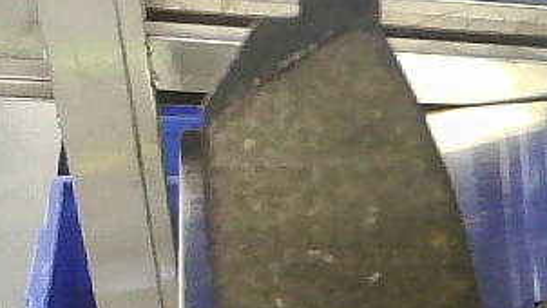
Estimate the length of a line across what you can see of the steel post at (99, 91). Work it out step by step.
Physical size ≈ 6.2 cm
Edges: (54, 99), (151, 84)
Apparent size = √((151 − 54)² + (99 − 84)²) = 98 px
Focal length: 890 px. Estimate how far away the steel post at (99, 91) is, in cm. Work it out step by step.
Distance from the camera = focal length × physical size / apparent size = 890 × 6.2 / 98 = 56.3 cm
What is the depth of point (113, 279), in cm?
67.6
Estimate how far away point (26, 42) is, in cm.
61.5
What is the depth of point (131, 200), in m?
0.643
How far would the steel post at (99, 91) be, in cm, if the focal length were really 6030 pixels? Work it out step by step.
Distance from the camera = focal length × physical size / apparent size = 6030 × 6.2 / 98 = 381.5 cm
